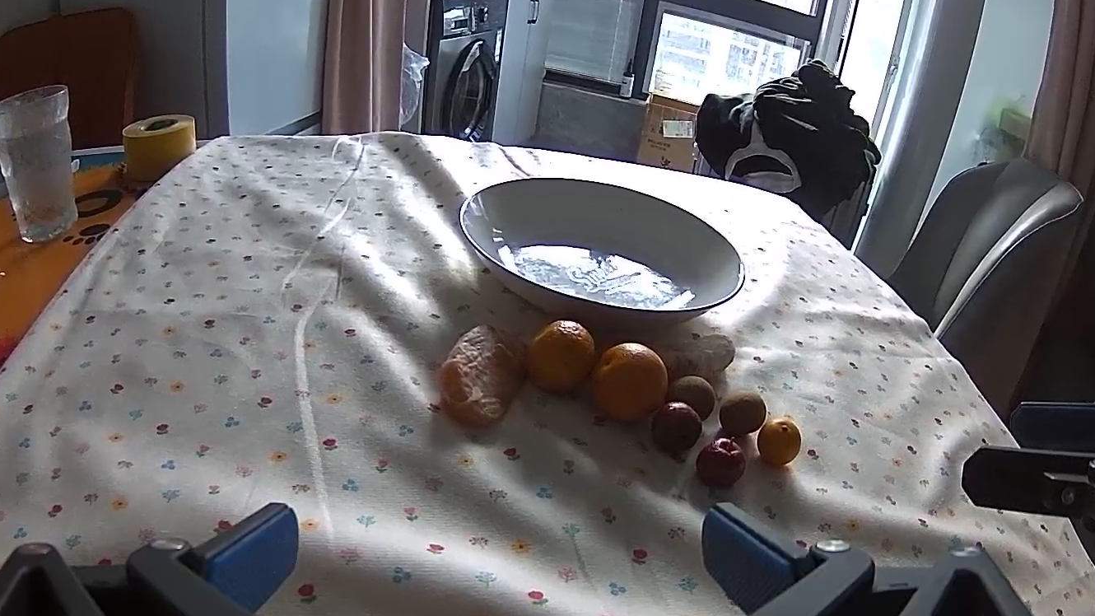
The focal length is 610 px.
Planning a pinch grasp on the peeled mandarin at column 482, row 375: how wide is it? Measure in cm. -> roughly 4.1 cm
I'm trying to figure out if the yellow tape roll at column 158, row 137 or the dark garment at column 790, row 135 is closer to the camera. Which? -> the yellow tape roll
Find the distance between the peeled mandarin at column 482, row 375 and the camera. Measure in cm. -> roughly 31.4 cm
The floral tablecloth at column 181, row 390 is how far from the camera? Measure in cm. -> roughly 29.4 cm
